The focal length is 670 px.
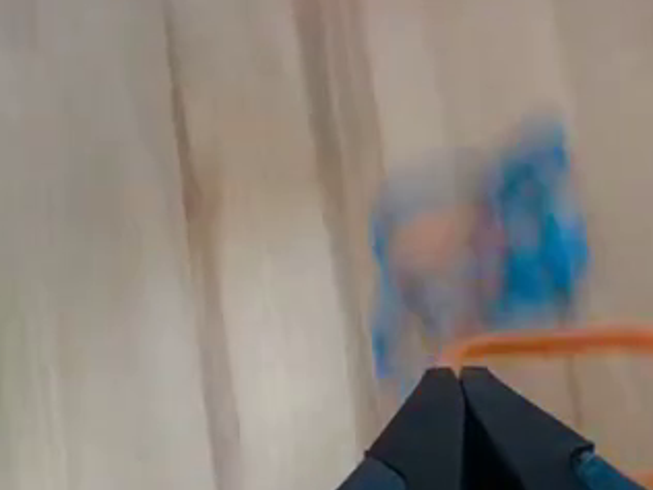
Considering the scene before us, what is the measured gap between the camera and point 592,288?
21.5 cm

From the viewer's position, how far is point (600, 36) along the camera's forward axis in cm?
24.1

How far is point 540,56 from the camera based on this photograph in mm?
241

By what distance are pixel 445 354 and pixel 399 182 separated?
61 millimetres

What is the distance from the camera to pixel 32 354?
229 mm

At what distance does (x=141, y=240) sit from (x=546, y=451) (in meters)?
0.19

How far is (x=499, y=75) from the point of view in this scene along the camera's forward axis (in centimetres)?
24.0

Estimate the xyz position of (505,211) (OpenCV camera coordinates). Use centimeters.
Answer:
(6.1, -1.1, 22.5)

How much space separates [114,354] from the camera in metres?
0.23

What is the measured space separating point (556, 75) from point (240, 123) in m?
0.11

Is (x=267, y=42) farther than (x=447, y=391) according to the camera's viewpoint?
Yes

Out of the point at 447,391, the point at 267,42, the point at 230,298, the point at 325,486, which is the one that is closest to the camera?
the point at 447,391

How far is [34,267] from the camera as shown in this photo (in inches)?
9.36

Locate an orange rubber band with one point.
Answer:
(596, 338)

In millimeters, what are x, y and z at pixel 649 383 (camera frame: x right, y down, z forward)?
(105, 45, 204)

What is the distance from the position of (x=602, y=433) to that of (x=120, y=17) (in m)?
0.23

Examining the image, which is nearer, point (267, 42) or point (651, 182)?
point (651, 182)

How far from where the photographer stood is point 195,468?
0.21m
